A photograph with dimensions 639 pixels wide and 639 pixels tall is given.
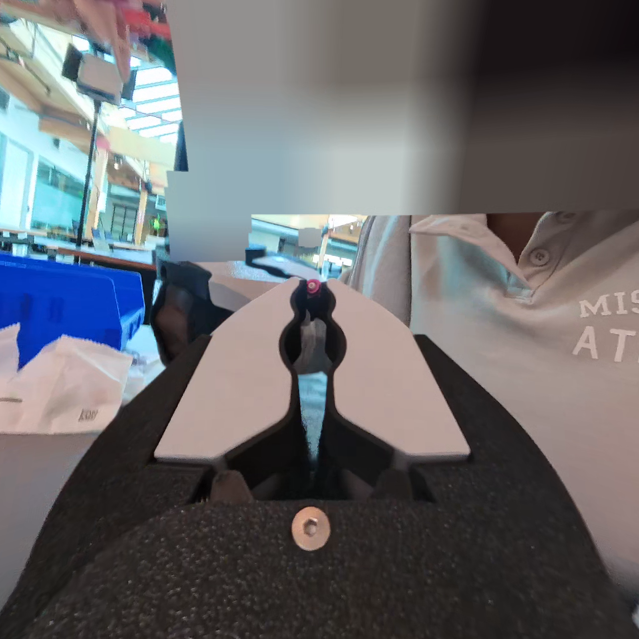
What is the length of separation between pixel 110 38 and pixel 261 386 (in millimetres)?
95

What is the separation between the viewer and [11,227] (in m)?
2.79

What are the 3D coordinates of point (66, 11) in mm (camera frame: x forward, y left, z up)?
(66, 56, 68)

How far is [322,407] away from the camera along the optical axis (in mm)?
345

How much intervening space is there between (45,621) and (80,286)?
1.092 ft

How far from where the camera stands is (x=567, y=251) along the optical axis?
19.9 centimetres

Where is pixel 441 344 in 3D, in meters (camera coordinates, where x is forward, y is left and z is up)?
(0.255, -0.094, -0.019)

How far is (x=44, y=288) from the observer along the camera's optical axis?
292mm

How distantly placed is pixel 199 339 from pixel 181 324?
0.11 m

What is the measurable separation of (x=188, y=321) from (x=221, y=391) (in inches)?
4.93

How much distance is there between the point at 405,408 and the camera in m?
0.07

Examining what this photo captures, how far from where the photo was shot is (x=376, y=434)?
2.71 inches

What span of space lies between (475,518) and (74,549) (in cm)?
6.5

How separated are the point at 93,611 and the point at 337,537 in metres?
0.03

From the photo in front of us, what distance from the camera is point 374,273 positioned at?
0.33m

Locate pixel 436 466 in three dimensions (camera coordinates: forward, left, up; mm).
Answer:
(64, -22, -28)

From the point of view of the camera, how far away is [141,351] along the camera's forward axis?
458 mm

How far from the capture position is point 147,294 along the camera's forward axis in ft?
5.14
